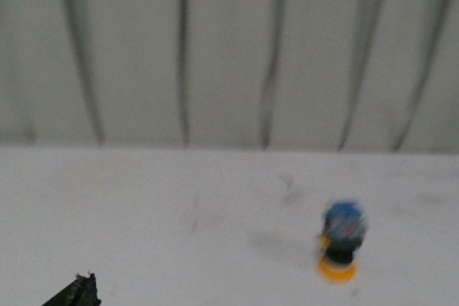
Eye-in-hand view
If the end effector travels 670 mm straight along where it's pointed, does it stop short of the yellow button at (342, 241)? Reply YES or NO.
NO
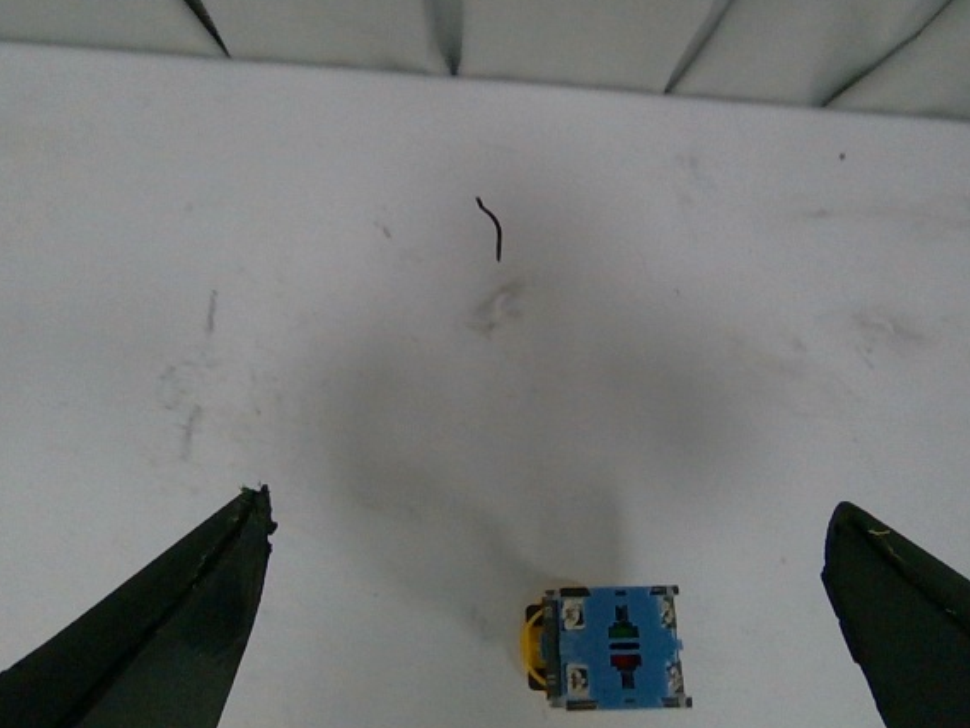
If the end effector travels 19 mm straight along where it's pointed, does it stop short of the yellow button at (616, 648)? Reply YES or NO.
YES
